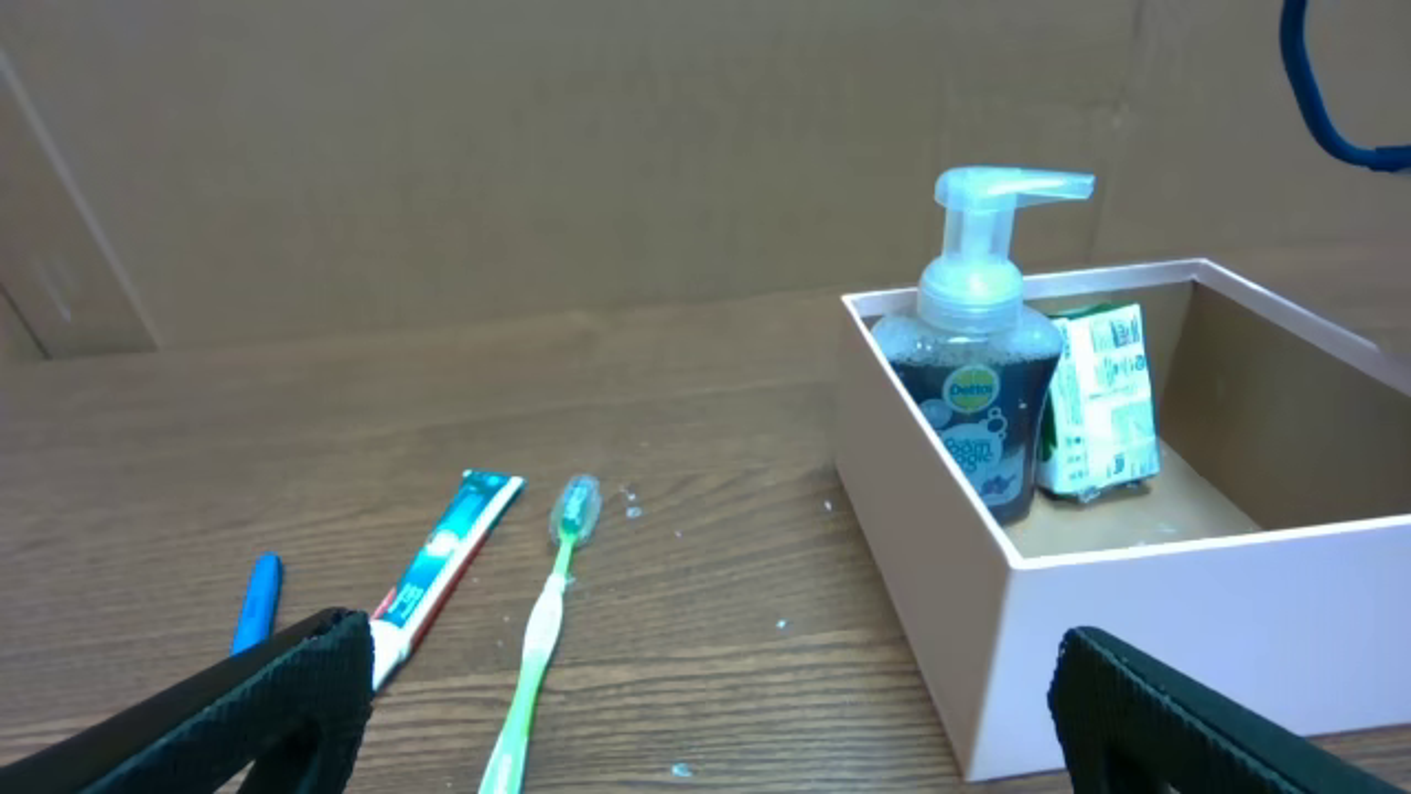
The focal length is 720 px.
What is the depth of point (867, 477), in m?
0.329
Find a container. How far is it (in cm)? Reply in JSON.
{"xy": [1237, 570], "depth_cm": 19.3}
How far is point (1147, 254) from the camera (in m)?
0.627
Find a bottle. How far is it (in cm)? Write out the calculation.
Position in the image: (973, 349)
Opposite edges: (887, 317), (1062, 352)
Apparent size = √((1062 − 887)² + (352 − 317)²) = 178 px
Physical size ≈ 7.6 cm
Distance = focal length × physical size / apparent size = 720 × 7.6 / 178 = 30.7 cm
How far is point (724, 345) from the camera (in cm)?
53.9
